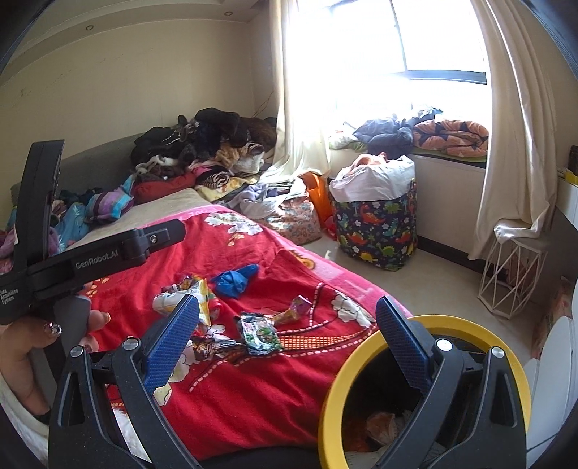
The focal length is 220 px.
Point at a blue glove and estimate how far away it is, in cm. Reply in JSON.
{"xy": [232, 280], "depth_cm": 36.8}
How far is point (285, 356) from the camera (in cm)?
24.6
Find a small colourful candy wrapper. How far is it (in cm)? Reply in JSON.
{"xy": [294, 310], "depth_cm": 30.7}
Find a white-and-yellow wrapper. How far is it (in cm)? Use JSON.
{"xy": [197, 291], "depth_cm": 30.7}
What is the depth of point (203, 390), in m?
0.196
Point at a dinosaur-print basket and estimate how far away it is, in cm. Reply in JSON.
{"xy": [375, 227], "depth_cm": 111.8}
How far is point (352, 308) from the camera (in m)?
0.309
